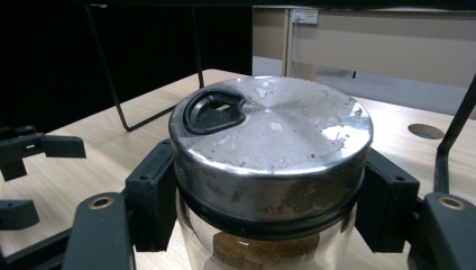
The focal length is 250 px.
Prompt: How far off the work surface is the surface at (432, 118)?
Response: 0.0 centimeters

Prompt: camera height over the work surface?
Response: 21.8 centimeters

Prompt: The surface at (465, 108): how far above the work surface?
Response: 7.2 centimeters

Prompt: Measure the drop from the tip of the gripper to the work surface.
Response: 15.2 centimeters

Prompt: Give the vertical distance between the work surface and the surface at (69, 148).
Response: 7.9 centimeters

